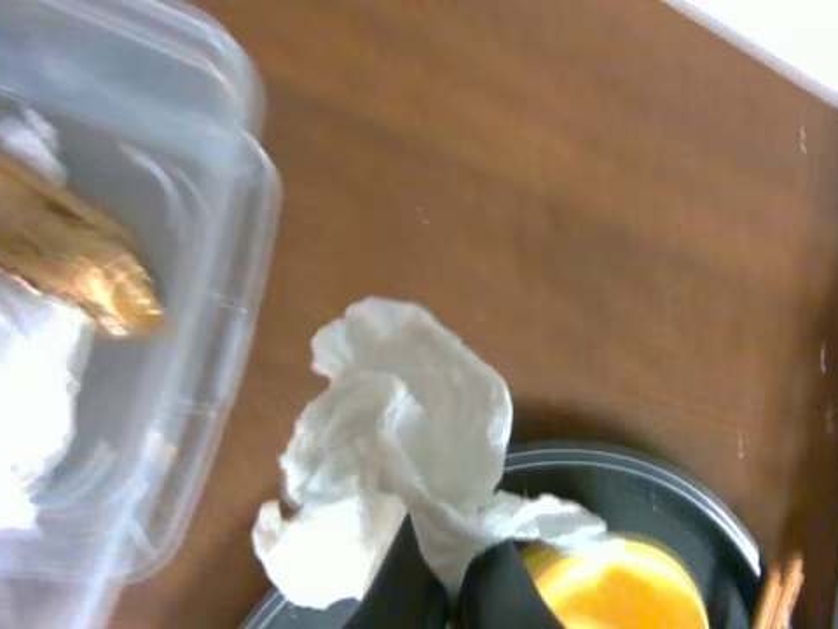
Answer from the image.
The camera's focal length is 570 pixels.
Since the gold-brown wrapper at x=13, y=219 won't move, the yellow bowl at x=622, y=586 must go to the left in the image to meet it.
The gold-brown wrapper at x=13, y=219 is the target; the vertical direction the yellow bowl at x=622, y=586 needs to travel in the image is up.
